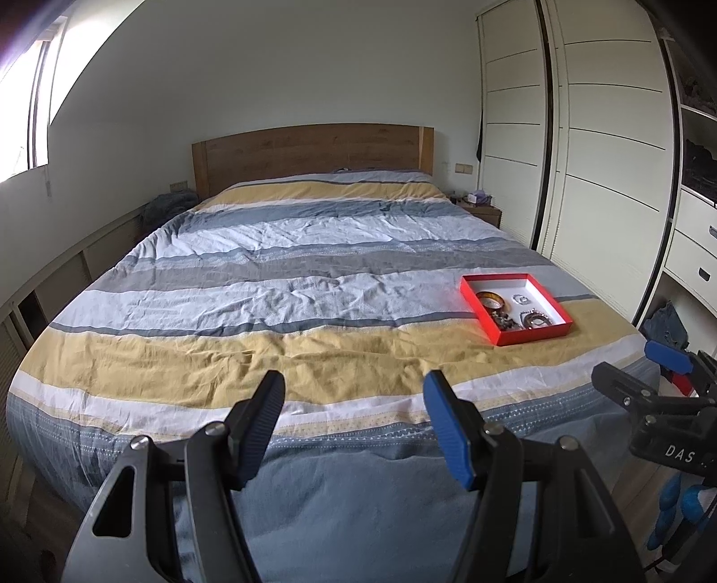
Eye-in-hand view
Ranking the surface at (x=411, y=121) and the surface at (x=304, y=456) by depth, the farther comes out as the surface at (x=411, y=121).
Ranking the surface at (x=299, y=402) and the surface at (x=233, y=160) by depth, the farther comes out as the surface at (x=233, y=160).
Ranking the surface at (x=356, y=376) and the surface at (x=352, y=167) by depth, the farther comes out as the surface at (x=352, y=167).
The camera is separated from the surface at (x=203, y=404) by 34cm.
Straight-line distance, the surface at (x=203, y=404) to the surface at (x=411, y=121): 222cm.
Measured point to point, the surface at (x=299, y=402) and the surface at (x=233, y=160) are 199cm apart.
